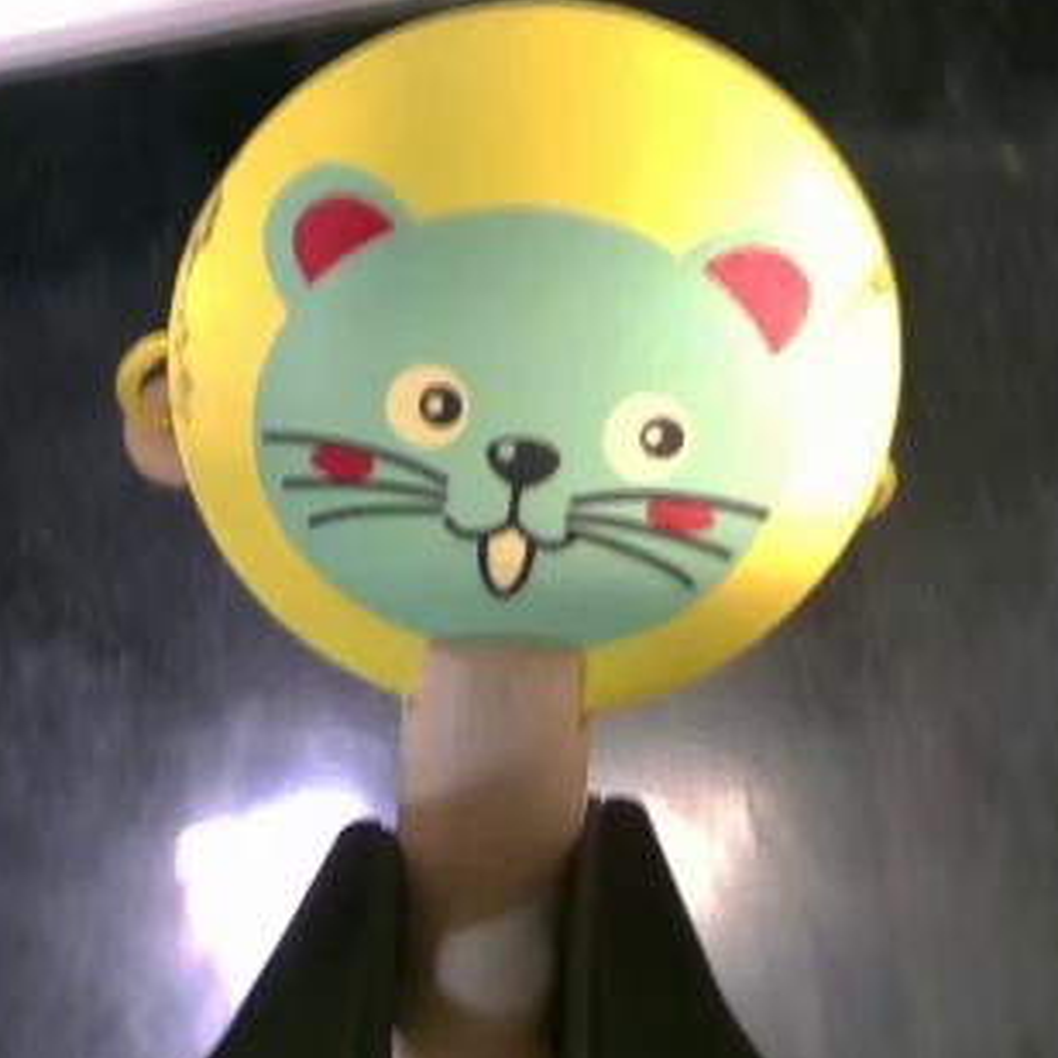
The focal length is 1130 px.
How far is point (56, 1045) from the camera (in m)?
0.242
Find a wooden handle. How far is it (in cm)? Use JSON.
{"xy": [489, 826], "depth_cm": 8.5}
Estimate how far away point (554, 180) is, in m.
0.078
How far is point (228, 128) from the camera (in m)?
0.237
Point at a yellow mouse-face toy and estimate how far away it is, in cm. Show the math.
Pixel: (520, 362)
Opposite edges: (278, 614), (788, 104)
Size in the image = sqrt((788 - 278)**2 + (614 - 104)**2) = 721 px
Physical size ~ 5.4 cm
Depth = focal length * physical size / size in the image = 1130 * 5.4 / 721 = 8.5 cm
